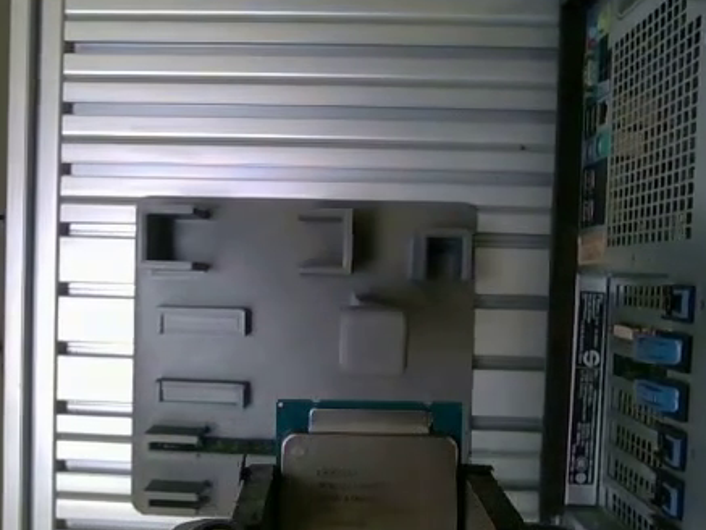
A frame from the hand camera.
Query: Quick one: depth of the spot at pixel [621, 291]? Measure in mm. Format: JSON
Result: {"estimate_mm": 382}
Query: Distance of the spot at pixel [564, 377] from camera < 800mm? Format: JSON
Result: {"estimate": true}
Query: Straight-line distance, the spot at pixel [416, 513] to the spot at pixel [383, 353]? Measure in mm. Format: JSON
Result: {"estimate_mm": 118}
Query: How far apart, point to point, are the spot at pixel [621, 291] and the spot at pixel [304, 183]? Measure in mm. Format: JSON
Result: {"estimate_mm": 203}
